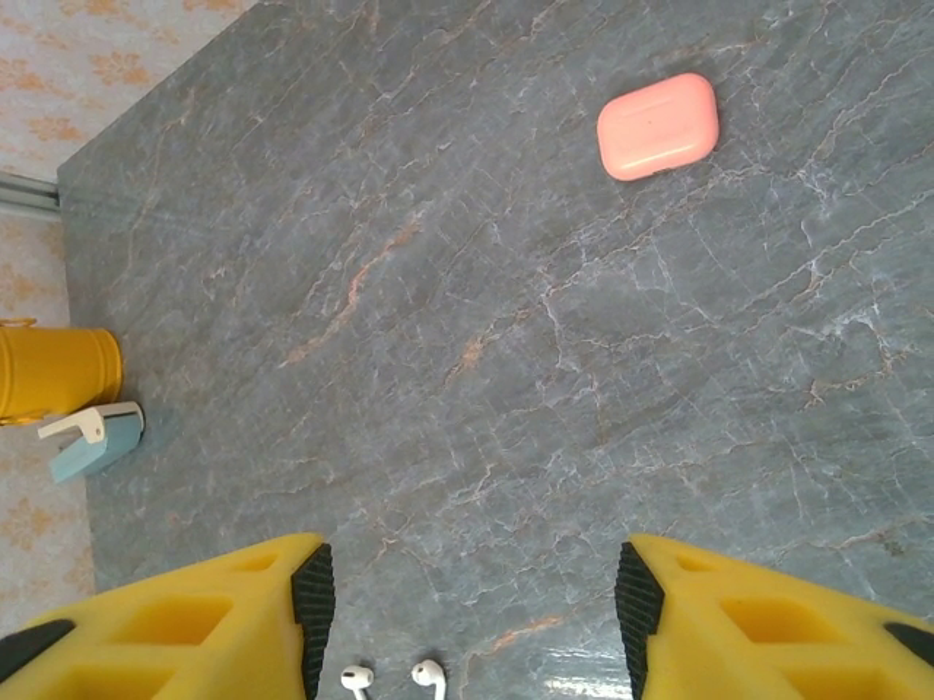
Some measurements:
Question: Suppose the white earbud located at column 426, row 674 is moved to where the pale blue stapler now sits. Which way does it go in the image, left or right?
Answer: left

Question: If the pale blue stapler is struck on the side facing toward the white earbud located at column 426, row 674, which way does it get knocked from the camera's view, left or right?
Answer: left

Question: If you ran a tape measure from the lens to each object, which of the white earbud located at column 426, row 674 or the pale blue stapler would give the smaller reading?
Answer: the white earbud

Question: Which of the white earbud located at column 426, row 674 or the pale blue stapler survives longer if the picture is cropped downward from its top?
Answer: the white earbud

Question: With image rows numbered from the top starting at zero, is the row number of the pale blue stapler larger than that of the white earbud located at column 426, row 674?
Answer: no

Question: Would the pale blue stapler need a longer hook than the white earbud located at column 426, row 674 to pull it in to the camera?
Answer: yes

